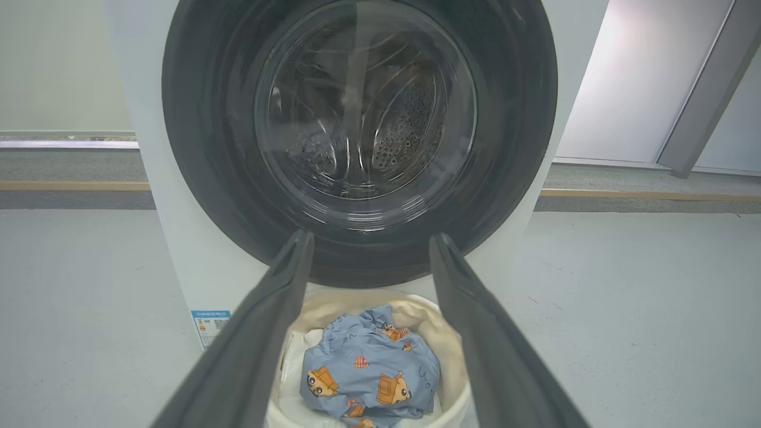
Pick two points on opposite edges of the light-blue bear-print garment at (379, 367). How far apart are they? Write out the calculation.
Actual span ~ 20.9 cm
Opposite edges: (300, 385), (434, 355)
Span in pixels = sqrt((434 - 300)**2 + (385 - 355)**2) = 137 px
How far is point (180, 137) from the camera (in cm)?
34.6
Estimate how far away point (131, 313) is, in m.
0.68
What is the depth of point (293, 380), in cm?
45.8
